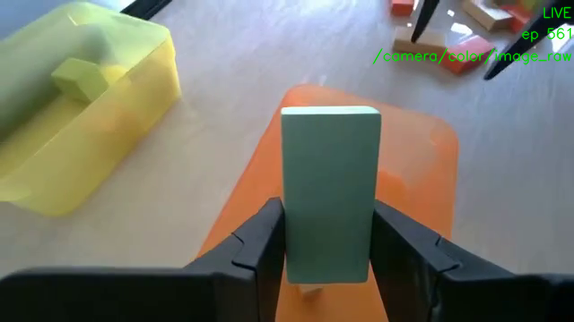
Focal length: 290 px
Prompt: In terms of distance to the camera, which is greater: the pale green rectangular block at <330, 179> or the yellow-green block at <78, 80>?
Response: The yellow-green block

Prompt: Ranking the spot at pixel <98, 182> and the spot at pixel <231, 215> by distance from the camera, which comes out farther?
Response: The spot at pixel <98, 182>

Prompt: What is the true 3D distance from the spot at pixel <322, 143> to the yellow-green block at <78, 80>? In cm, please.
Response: 29.1 centimetres

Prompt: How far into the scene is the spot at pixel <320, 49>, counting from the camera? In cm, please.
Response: 35.4 centimetres

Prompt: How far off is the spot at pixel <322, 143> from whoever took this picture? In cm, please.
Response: 8.5 centimetres

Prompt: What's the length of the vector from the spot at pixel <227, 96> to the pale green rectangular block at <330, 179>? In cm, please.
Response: 24.7 centimetres

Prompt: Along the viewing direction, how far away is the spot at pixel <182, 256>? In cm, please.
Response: 21.8 centimetres

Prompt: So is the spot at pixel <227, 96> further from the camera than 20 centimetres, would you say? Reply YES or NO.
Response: YES

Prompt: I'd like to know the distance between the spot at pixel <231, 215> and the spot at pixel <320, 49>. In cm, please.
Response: 25.9 centimetres

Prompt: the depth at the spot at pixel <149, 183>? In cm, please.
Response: 25.2 centimetres

